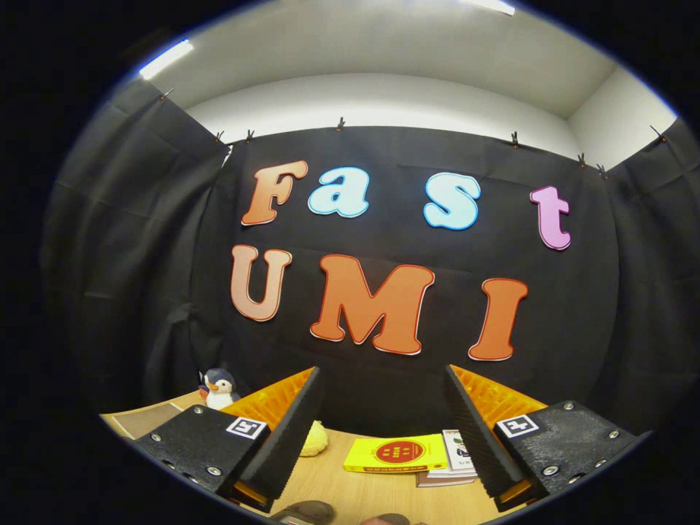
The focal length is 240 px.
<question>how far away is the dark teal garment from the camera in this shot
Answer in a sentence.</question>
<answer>I don't see the dark teal garment anywhere in the frame.</answer>
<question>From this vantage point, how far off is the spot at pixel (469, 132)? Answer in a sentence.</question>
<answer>From the look of it, the spot at pixel (469, 132) is 0.877 m from the camera.</answer>
